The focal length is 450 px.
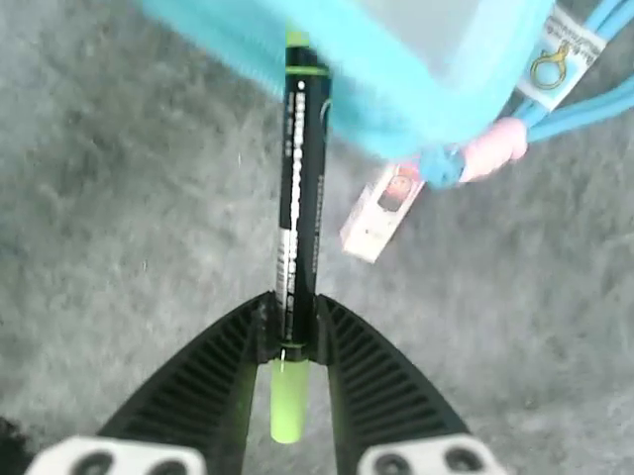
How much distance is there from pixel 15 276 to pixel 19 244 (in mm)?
16

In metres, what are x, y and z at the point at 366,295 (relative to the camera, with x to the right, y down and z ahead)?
(0.018, 0.027, 0.207)

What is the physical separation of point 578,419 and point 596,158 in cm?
13.7

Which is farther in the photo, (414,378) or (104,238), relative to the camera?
(104,238)

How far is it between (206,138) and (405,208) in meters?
0.085

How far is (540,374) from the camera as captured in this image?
8.82 inches

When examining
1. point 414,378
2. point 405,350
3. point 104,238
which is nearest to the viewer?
point 414,378

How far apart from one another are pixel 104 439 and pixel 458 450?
0.059m

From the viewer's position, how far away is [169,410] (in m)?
0.084

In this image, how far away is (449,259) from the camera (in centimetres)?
20.2

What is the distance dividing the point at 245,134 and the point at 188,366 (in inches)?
4.29

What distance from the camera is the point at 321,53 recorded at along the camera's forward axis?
0.106 meters

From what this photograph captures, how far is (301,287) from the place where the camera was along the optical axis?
4.72 inches

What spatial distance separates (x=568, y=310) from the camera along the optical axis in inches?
8.38

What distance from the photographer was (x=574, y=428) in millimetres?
236

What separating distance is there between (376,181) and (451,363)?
10.2 centimetres

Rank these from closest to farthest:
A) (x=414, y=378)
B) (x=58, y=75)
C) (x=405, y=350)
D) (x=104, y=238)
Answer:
(x=414, y=378) → (x=58, y=75) → (x=104, y=238) → (x=405, y=350)

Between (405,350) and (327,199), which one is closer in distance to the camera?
(327,199)

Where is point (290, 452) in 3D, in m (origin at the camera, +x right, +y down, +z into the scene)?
(-0.019, 0.114, 0.237)

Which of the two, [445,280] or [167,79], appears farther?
[445,280]

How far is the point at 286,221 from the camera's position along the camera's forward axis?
114 millimetres

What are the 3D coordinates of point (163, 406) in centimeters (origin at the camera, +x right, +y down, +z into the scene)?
(-3.1, 3.2, 8.5)

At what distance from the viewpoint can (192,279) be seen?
20.1 centimetres
